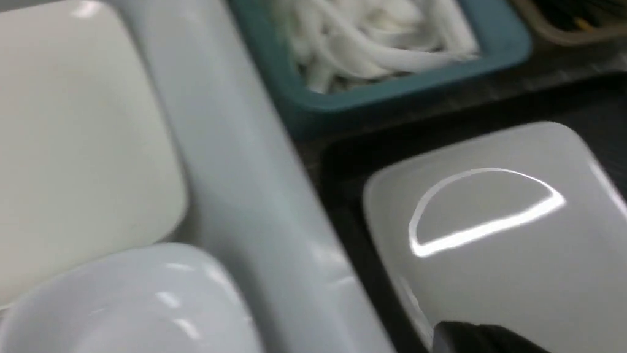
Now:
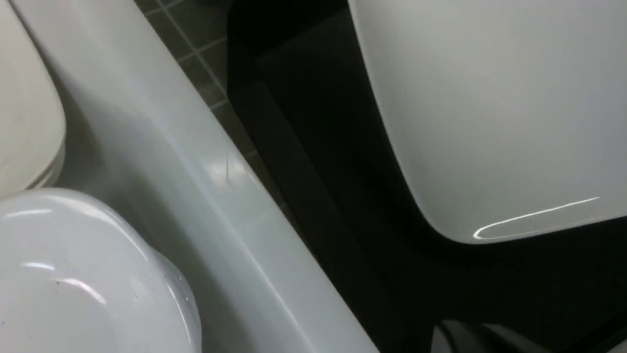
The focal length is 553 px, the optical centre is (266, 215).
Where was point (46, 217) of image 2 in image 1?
[171, 263]
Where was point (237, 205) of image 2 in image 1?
[325, 270]
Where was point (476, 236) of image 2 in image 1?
hidden
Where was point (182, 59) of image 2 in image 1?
hidden
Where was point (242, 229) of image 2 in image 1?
[326, 287]
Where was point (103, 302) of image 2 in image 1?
[195, 337]
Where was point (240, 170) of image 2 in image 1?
[329, 247]
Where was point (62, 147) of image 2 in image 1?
[173, 221]
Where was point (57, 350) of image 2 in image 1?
out of view
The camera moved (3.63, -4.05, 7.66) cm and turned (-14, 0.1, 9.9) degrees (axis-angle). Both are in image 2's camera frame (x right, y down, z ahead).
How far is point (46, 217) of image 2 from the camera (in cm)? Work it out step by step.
Match in image 1: (171, 263)
Lens distortion: small
Without the rotation = (171, 263) rotated by (14, -0.1, -9.9) degrees = (167, 144)
Parallax in x = 167 - 46 = 121 px
Pixels from centre = 167 - 266 = -99 px
Depth = (focal length * move right - pixels from centre * move ahead) / parallax = (553 * 3.63 - (-99) * 7.66) / 121 = (2007.39 - (-758.34)) / 121 = 2765.73 / 121 = 22.9 cm
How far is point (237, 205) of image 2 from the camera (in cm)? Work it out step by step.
Match in image 1: (325, 270)
Lens distortion: small
Without the rotation = (325, 270) rotated by (14, -0.1, -9.9) degrees = (321, 124)
Parallax in x = 321 - 237 = 84 px
Pixels from centre = 321 - 266 = 55 px
Depth = (focal length * move right - pixels from centre * move ahead) / parallax = (553 * 3.63 - 55 * 7.66) / 84 = (2007.39 - 421.3) / 84 = 1586.09 / 84 = 18.9 cm
